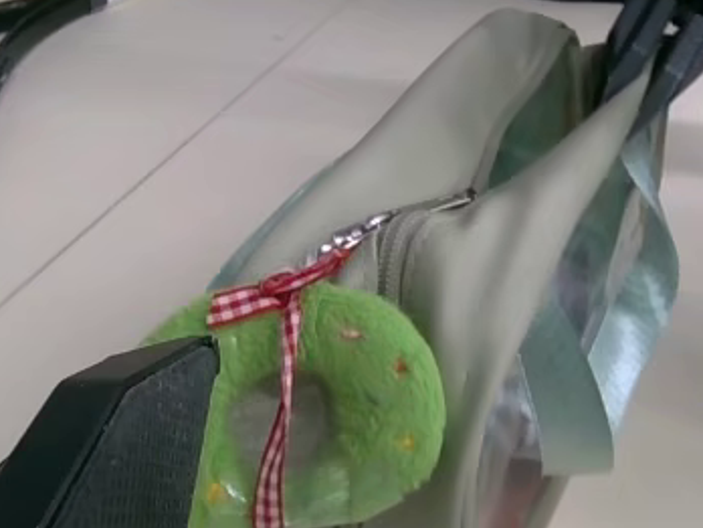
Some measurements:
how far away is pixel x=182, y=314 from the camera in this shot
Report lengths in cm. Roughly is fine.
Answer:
19cm.
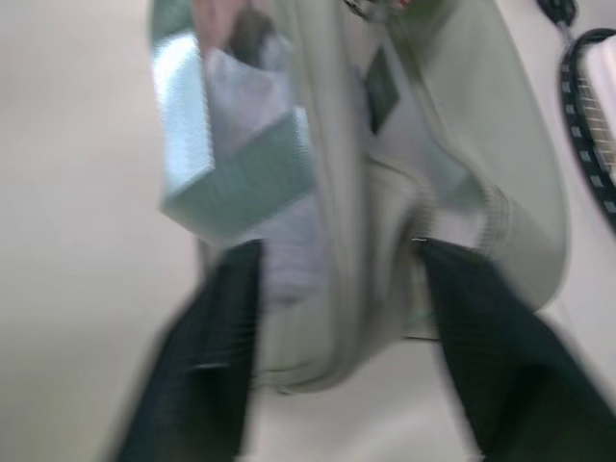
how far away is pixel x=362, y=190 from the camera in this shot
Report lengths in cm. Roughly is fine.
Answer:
10cm.
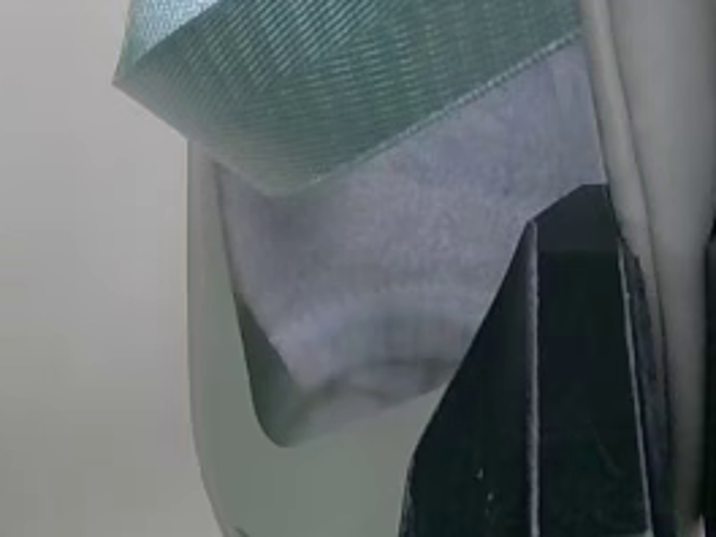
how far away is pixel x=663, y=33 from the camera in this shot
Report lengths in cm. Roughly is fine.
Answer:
8cm.
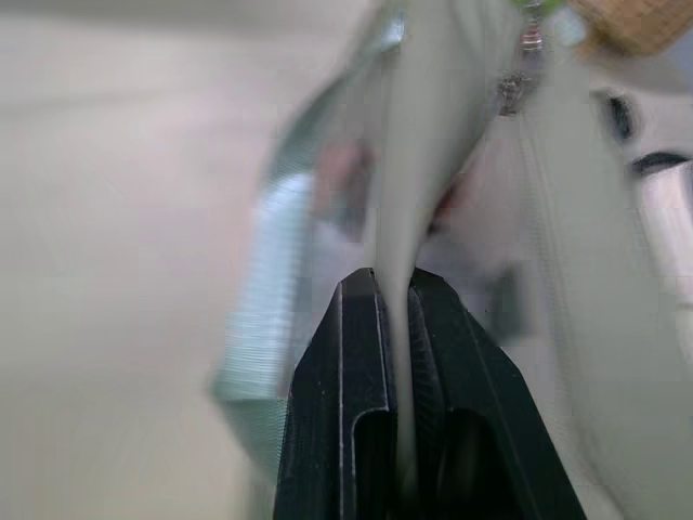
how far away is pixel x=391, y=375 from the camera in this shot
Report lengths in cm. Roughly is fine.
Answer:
6cm.
